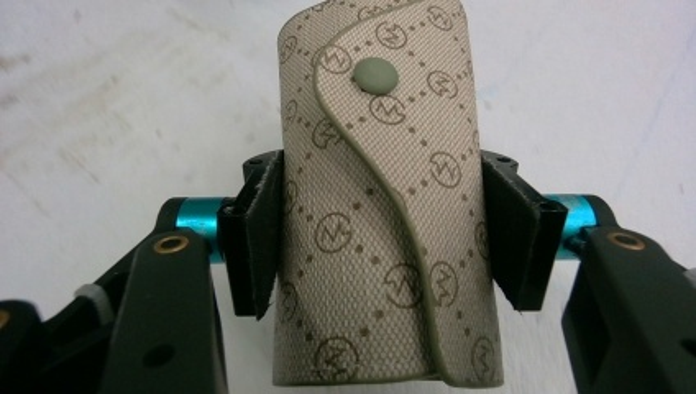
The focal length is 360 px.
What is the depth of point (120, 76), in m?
0.191
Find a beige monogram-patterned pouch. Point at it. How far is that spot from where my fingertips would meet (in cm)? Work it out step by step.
Where the fingertips would meet: pixel (375, 217), depth ≈ 11.2 cm
Beige monogram-patterned pouch: pixel (388, 319), depth ≈ 7.6 cm
Forward = object depth − fingertip depth = 7.6 − 11.2 = -3.6 cm
Right of the fingertips ≈ 0.0 cm
Down from the fingertips ≈ 2.0 cm
Distance = √(forward² + right² + down²) = √((-3.6)² + 0.0² + 2.0²) = 4.1 cm
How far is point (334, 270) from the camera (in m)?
0.081
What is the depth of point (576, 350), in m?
0.072
